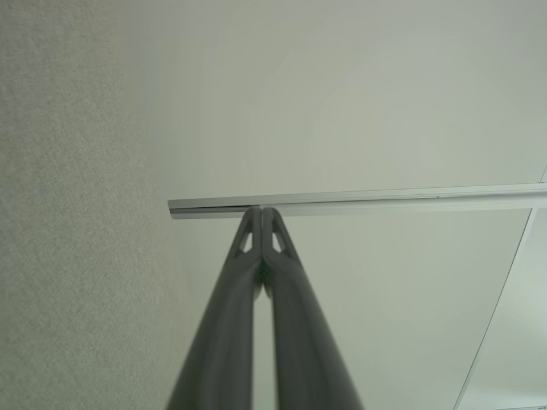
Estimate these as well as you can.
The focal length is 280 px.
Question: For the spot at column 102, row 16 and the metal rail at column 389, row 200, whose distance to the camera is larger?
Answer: metal rail at column 389, row 200

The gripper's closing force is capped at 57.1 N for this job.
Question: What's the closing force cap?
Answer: 57.1 N

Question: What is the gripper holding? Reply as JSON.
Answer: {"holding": null}

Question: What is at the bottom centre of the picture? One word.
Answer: Gripper

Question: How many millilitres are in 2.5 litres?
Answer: There are 2,500 millilitres in 2.5 litres.

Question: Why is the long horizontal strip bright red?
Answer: It isn't red; it's pale grey.

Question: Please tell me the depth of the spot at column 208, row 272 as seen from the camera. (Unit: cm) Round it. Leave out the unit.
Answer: 85

